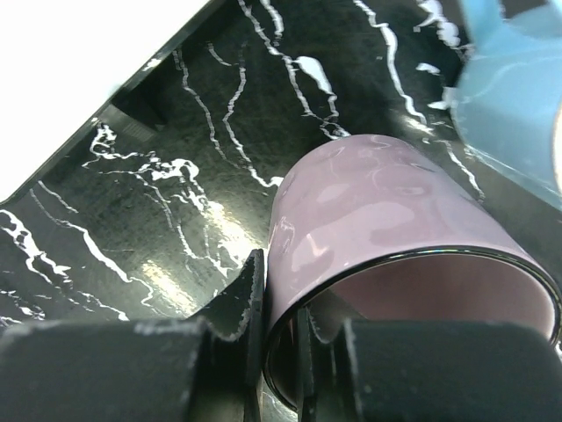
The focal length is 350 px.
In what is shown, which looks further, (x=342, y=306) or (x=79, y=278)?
(x=79, y=278)

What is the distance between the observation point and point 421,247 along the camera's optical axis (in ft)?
0.279

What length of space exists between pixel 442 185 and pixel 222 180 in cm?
14.7

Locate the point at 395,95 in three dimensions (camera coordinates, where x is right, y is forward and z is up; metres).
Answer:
(0.065, 0.201, 0.070)

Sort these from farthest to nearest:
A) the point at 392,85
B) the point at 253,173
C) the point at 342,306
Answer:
the point at 253,173, the point at 392,85, the point at 342,306

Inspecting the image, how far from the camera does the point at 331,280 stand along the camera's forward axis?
88 mm

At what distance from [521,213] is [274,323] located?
0.209 m

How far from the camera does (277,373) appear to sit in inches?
4.45

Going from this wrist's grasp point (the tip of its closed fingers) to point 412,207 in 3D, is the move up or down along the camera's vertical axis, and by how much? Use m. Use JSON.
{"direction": "up", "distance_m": 0.022}

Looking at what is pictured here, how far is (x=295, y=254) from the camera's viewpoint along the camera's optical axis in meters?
0.104

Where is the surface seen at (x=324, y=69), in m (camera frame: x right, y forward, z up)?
(0.023, 0.198, 0.083)

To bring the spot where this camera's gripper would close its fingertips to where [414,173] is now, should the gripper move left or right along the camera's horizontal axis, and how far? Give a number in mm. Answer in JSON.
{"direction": "right", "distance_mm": 47}

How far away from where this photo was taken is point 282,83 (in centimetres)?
20.2

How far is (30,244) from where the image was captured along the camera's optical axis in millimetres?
254

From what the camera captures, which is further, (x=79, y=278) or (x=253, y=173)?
(x=79, y=278)

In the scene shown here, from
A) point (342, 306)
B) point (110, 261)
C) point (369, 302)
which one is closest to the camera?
point (342, 306)

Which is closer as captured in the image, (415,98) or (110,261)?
(415,98)

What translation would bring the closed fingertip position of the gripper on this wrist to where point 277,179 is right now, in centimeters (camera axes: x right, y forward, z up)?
(-0.2, 7.6, 4.2)

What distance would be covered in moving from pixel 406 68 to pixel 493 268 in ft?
0.414

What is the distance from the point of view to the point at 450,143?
0.691 feet

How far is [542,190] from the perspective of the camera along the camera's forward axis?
0.124 meters

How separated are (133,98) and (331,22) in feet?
0.389

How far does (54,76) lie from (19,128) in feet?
0.128

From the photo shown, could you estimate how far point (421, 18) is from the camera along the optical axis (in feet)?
0.607

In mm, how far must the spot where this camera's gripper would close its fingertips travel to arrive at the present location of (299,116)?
99

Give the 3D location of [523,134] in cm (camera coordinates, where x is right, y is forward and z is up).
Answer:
(8.2, 11.7, 2.8)

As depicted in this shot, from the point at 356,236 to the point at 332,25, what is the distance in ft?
0.478
